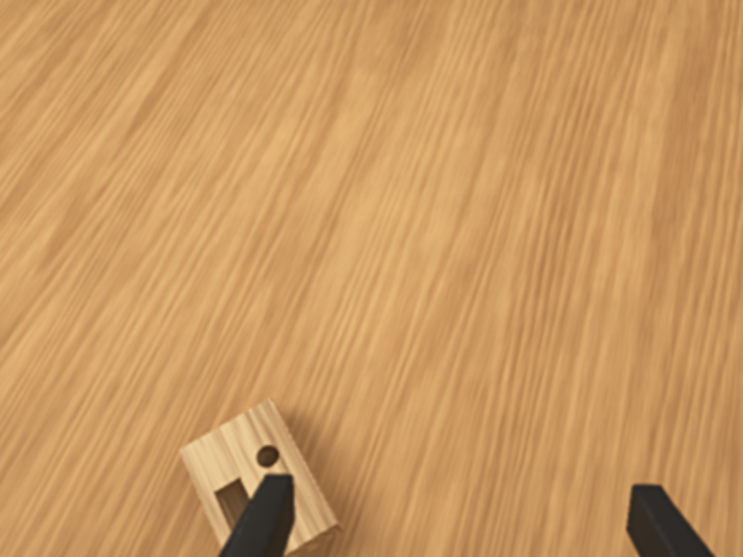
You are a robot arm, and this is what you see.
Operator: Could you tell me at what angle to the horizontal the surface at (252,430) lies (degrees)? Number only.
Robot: 0
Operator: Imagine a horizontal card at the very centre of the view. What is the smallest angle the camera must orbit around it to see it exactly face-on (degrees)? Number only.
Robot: 32
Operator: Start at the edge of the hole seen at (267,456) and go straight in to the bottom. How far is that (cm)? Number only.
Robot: 2.1
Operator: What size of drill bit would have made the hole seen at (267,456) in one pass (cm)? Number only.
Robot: 1.7
